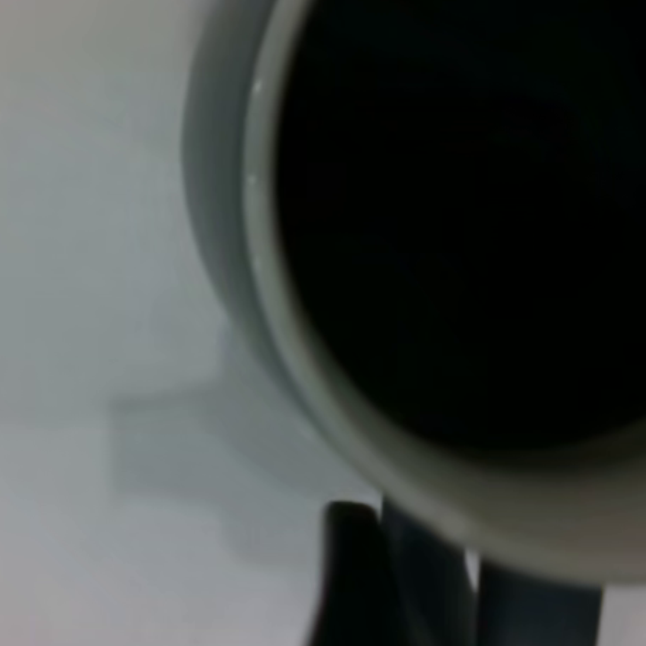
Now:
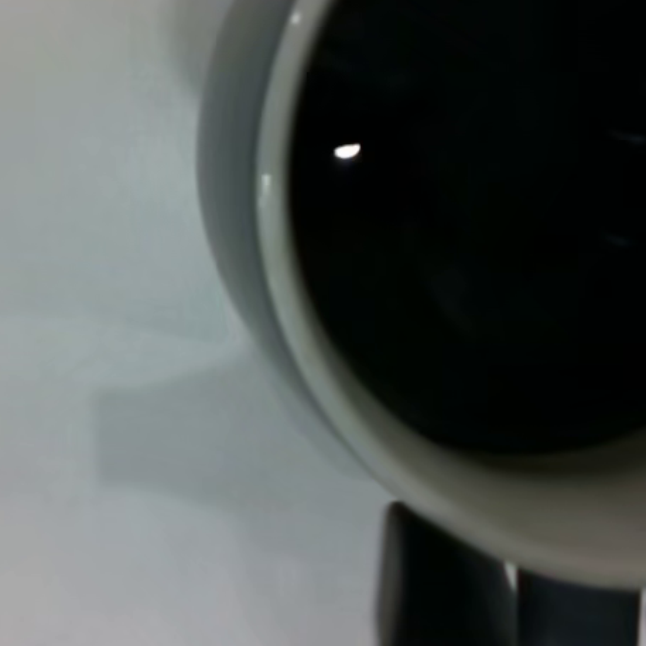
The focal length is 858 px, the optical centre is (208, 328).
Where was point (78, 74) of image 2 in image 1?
out of view
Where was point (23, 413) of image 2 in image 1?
out of view
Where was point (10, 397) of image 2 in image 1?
out of view
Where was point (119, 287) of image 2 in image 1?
out of view
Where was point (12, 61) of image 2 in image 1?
out of view
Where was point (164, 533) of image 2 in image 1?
out of view
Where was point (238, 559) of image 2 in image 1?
out of view
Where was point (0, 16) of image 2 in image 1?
out of view
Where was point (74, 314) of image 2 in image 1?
out of view
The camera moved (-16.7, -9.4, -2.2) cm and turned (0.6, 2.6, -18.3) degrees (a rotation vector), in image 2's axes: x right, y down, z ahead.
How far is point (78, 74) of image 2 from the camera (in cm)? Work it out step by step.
Same point in image 1: out of view, so can't triangulate
Depth by eye ~ 18.0 cm
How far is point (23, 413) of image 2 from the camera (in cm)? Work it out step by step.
Same point in image 1: out of view, so can't triangulate
Depth by eye ~ 19.6 cm
